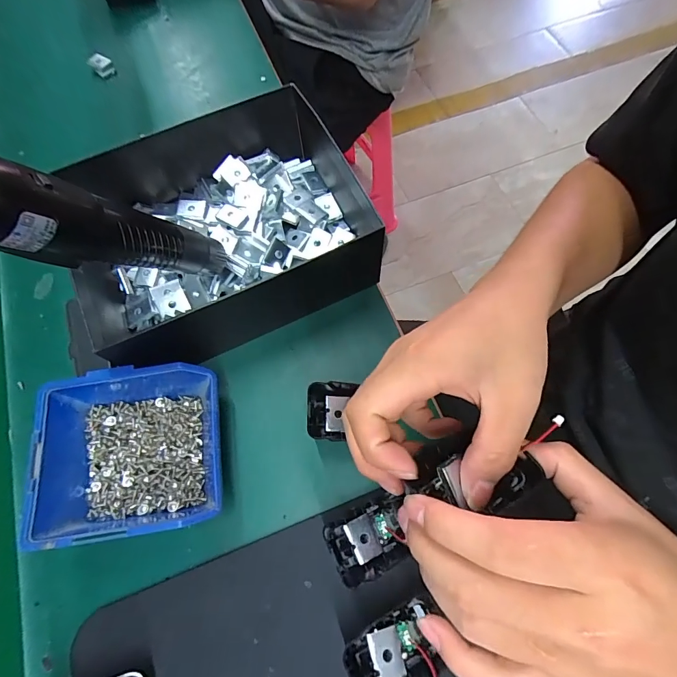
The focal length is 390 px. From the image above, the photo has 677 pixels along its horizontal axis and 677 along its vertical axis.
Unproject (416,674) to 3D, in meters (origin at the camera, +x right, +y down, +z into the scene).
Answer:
(0.051, 0.219, 0.253)

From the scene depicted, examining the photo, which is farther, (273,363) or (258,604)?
(273,363)

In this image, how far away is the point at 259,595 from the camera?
280mm

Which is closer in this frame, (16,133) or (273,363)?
(273,363)

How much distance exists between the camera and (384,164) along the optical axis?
3.401 ft

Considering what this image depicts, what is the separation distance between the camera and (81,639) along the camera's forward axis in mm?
273

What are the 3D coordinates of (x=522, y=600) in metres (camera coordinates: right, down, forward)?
(0.070, 0.100, 0.149)

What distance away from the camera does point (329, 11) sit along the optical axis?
0.64 metres

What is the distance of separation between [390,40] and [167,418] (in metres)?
0.72

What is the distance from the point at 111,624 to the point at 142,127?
48.5cm

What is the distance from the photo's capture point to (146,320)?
34.4 cm

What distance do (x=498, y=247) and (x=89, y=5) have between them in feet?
3.66

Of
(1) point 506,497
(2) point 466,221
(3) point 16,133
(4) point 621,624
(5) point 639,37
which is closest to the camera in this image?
(4) point 621,624

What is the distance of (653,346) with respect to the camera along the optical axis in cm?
29.3

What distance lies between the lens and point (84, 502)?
293mm

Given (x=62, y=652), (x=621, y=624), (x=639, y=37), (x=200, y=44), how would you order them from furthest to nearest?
1. (x=639, y=37)
2. (x=200, y=44)
3. (x=62, y=652)
4. (x=621, y=624)

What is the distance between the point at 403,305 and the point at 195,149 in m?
0.91

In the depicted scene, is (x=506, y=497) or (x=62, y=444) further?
(x=62, y=444)

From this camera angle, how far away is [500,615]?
15.1 centimetres

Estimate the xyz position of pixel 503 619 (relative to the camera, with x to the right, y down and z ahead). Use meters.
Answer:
(0.064, 0.109, 0.151)

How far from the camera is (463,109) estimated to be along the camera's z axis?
4.758ft

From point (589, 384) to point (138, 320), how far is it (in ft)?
1.34

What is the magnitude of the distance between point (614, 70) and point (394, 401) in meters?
1.98
